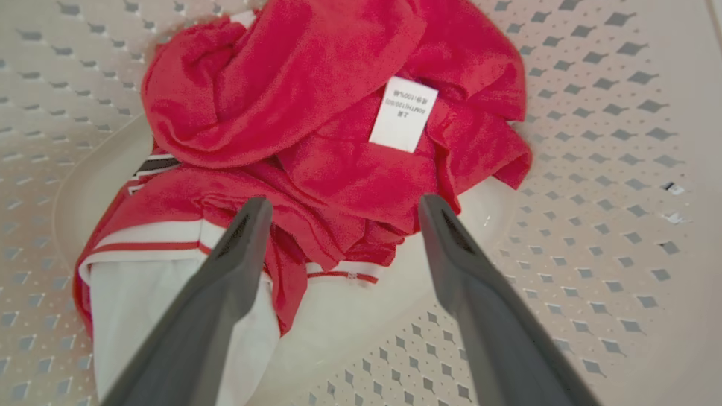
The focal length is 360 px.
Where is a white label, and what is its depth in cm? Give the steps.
Pixel: (402, 113)
Edges: (393, 147), (414, 82)
Span in the image = √((414 - 393)² + (147 - 82)²) = 68 px
Real span ≈ 3.2 cm
Distance from the camera = focal length · real span / span in the image = 360 · 3.2 / 68 = 16.9 cm
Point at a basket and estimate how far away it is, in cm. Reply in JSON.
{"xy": [606, 42], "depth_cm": 13.9}
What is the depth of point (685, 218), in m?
0.14
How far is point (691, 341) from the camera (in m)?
0.13
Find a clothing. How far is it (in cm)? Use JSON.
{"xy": [323, 63], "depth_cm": 15.8}
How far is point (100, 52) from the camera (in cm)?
12.8
